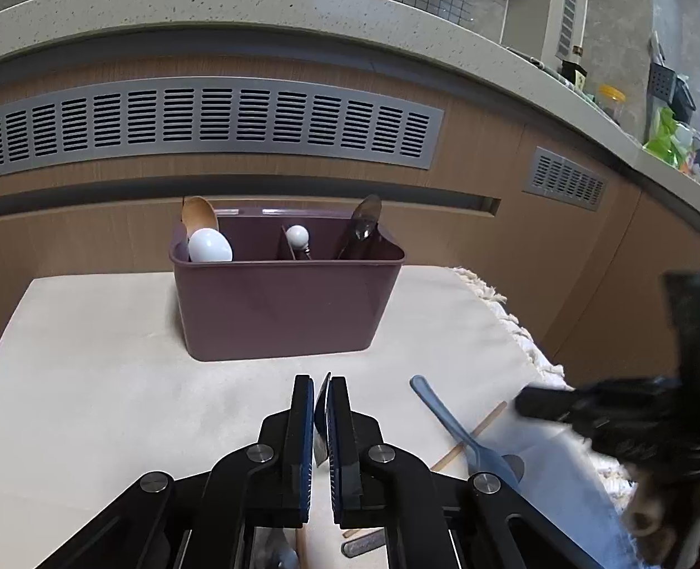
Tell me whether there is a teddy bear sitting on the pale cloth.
No, there is no teddy bear on the cloth.
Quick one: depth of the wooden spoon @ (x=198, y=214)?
262 millimeters
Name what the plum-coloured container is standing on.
A pale cloth
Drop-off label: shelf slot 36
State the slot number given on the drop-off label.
Slot 36
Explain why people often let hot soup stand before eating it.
Letting it stand cools it so it doesn't burn the mouth.
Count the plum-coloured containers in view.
Just one
